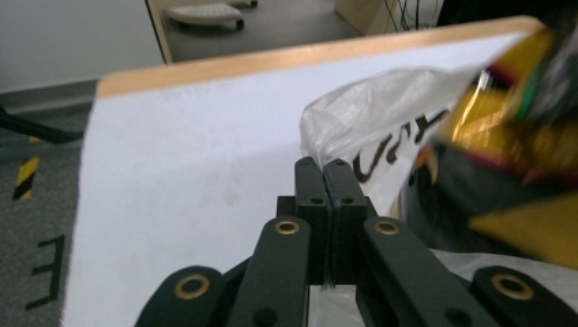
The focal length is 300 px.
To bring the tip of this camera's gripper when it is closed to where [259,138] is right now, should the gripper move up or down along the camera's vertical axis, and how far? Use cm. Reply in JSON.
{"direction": "up", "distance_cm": 3.4}

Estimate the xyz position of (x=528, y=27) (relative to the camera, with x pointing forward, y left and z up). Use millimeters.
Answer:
(547, -445, 253)

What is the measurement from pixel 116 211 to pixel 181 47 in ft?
5.199

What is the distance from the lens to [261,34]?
1728mm

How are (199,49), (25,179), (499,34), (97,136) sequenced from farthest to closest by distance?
(199,49) > (25,179) > (499,34) > (97,136)

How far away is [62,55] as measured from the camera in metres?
1.142

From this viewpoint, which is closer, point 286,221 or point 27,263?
point 286,221

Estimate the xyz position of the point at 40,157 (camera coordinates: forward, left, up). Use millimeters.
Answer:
(1074, 912, 23)

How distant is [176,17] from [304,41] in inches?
28.94

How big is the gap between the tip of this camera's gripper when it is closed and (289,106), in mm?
239

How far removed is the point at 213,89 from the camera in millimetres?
357

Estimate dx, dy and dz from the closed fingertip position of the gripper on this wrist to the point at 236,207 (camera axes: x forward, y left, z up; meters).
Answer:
(0.135, 0.054, -0.029)

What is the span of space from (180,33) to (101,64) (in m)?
0.605

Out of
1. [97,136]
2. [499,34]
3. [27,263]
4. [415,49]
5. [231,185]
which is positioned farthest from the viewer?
[27,263]

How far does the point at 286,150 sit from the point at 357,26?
70.51 inches

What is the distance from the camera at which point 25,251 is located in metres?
0.845

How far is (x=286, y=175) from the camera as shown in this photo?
0.274 meters

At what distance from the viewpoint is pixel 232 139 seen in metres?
0.302

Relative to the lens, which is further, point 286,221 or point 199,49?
point 199,49

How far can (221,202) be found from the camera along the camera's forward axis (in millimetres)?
251

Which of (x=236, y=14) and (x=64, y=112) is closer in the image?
(x=64, y=112)

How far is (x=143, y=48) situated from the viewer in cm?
124.7

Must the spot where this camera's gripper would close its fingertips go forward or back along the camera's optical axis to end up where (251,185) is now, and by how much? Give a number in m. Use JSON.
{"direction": "forward", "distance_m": 0.150}

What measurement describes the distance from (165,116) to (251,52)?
138.8 centimetres

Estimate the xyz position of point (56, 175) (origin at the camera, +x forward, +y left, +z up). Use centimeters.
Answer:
(102.2, 81.1, -4.0)

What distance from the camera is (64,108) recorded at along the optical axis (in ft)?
4.104

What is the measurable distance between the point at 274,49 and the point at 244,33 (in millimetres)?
254
